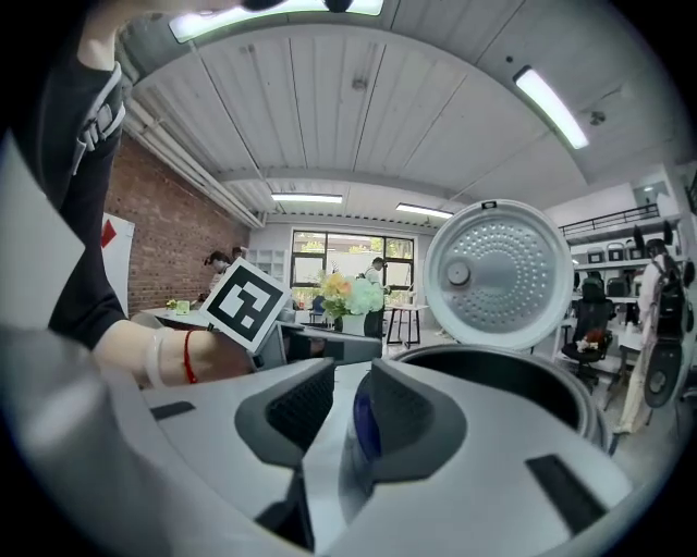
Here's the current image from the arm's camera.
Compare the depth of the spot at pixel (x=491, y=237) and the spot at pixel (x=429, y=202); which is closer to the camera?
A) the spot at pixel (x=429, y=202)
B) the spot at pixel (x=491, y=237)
B
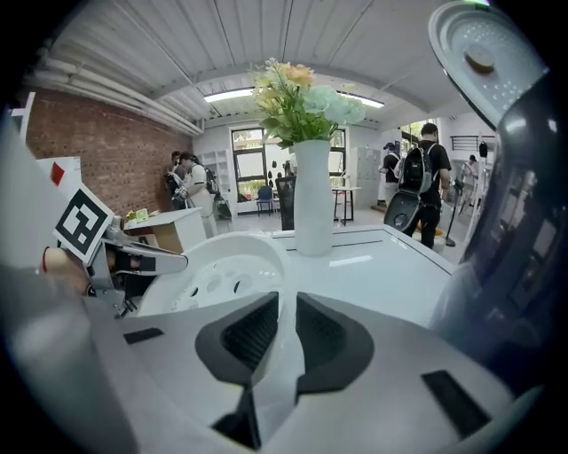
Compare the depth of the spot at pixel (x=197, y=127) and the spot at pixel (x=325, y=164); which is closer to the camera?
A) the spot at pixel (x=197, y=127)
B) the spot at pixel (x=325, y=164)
B
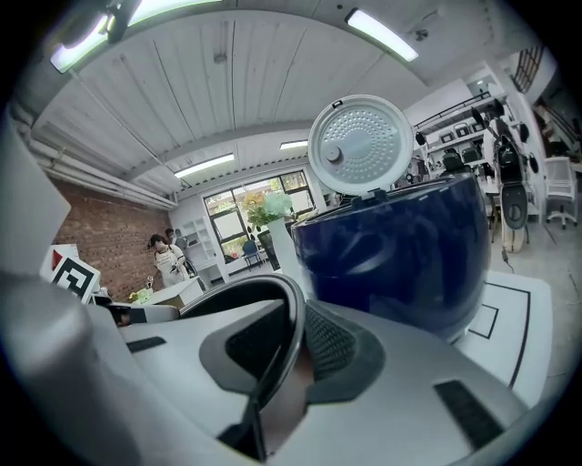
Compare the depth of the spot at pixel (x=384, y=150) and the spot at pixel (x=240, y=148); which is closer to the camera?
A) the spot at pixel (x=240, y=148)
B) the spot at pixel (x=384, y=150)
B
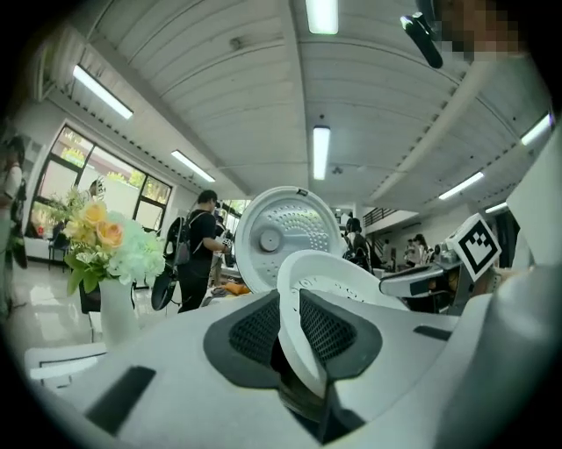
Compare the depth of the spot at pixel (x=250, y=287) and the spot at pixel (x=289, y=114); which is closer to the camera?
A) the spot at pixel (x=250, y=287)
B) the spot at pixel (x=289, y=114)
A
